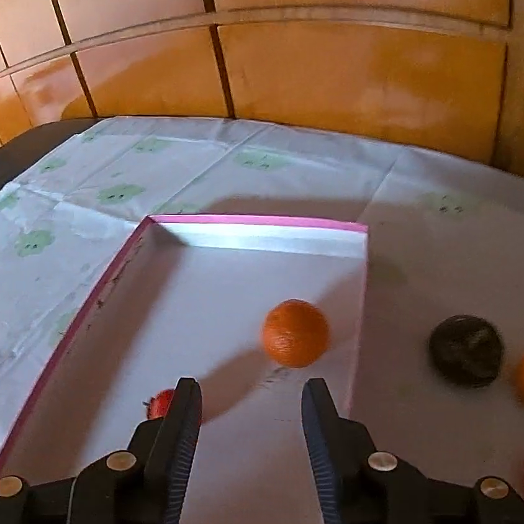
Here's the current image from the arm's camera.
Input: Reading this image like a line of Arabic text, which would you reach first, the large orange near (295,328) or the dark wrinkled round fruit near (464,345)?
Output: the dark wrinkled round fruit
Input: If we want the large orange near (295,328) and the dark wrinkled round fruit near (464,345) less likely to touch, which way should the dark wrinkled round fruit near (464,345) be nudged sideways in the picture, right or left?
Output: right
